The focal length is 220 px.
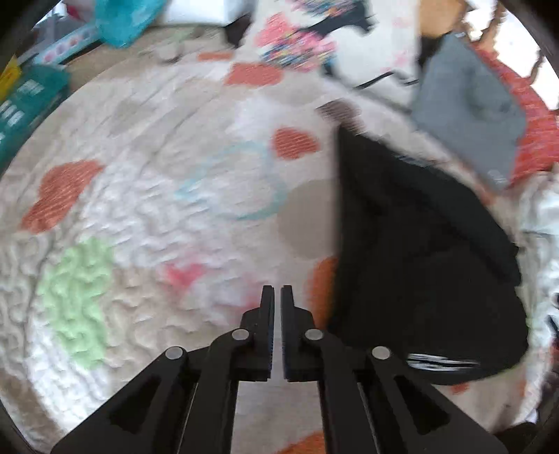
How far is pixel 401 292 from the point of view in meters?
0.17

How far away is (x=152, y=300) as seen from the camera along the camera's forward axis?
12.0 cm

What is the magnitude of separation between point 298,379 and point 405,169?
277 mm

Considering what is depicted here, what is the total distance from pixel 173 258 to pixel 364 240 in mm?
159

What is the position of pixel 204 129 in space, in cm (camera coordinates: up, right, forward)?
(11.7, -8.1, 20.6)

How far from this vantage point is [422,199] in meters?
0.21

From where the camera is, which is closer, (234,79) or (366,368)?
(366,368)

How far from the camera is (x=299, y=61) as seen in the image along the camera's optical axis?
0.29m

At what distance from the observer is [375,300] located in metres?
0.16

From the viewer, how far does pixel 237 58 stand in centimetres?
28.5

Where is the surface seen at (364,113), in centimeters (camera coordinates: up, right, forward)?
(20.8, 14.7, 30.5)

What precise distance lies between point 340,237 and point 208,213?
0.11m

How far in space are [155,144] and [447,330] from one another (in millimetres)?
351

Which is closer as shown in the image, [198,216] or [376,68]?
[198,216]

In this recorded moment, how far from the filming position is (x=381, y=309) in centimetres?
15.5

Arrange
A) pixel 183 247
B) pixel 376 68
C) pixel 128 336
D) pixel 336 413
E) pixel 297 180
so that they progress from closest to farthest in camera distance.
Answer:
pixel 336 413, pixel 128 336, pixel 183 247, pixel 297 180, pixel 376 68

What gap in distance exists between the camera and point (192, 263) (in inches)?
5.55
